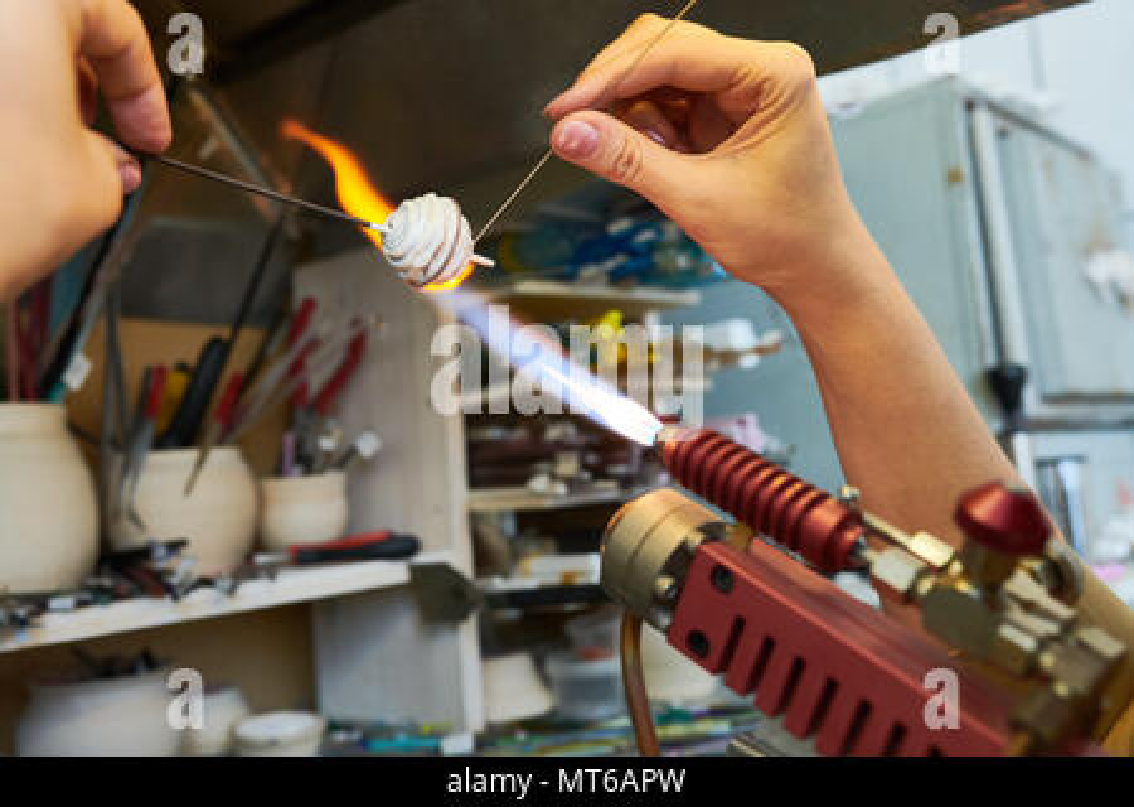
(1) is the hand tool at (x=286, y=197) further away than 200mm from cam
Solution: Yes
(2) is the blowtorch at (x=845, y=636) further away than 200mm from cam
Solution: Yes
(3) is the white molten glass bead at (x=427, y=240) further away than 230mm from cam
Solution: Yes
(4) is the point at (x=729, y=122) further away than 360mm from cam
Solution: Yes
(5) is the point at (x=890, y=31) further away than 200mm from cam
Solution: Yes
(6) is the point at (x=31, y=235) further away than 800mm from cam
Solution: No
